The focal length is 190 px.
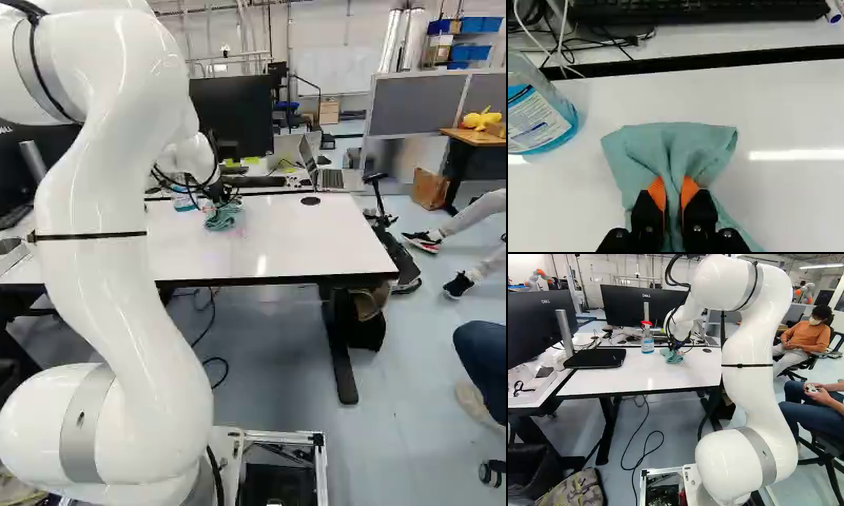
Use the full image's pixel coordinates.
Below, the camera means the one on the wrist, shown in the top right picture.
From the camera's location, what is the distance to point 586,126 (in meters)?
0.294

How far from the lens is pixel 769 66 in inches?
13.02

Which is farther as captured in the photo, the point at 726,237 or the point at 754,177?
the point at 754,177

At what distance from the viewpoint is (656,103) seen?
307 millimetres

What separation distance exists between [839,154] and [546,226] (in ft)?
1.266

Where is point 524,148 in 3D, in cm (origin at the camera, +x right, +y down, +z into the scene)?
(-20.0, 3.0, 24.9)

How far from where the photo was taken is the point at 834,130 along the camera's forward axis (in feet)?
0.884

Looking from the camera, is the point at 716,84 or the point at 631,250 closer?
the point at 631,250

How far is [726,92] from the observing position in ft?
1.015

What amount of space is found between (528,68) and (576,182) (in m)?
0.144

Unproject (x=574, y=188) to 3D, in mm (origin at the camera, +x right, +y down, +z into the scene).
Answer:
(-136, 83, 247)

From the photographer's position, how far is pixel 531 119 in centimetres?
22.4

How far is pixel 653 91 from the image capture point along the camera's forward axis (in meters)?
0.319

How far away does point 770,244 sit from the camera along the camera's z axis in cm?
20.4

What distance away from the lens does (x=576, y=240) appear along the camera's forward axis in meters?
0.215

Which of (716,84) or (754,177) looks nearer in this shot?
(754,177)

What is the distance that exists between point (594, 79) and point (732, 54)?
0.767 feet

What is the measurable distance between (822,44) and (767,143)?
20.8cm

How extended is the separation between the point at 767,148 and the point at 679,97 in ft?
0.480

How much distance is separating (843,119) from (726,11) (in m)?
0.248

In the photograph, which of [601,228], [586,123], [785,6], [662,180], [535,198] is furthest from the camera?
[785,6]

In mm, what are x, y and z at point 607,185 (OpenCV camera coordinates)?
(-91, 79, 247)

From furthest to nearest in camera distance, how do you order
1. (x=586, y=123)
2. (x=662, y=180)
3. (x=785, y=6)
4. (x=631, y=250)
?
1. (x=785, y=6)
2. (x=586, y=123)
3. (x=662, y=180)
4. (x=631, y=250)
